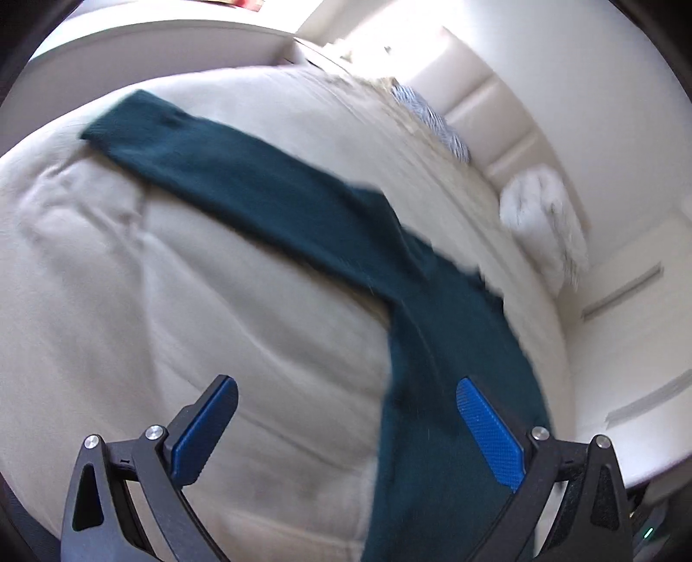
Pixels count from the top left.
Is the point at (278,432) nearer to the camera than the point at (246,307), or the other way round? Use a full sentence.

Out of the point at (246,307) and the point at (278,432), closest to the camera is the point at (278,432).

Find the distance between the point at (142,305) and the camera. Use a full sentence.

From the viewpoint of this photo, the point at (142,305) is 12.1 cm away.

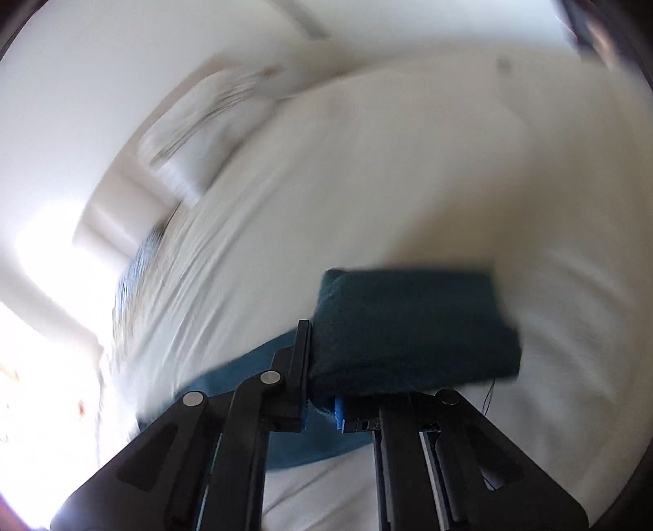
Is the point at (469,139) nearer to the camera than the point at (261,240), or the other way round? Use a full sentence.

Out of the point at (261,240) and the point at (469,139), closest to the camera is the point at (469,139).

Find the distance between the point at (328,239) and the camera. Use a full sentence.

From the viewpoint of this photo, the point at (328,239) is 28.1 cm away.

